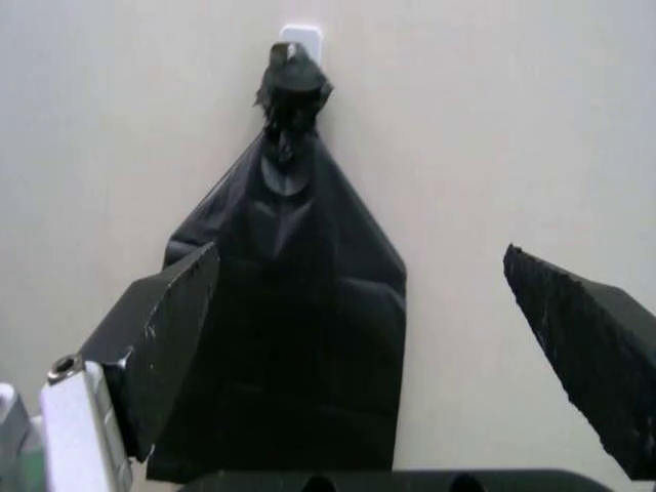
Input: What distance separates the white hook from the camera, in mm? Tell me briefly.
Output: 381 mm, roughly.
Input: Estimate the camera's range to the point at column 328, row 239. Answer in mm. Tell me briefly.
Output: Its depth is about 380 mm.
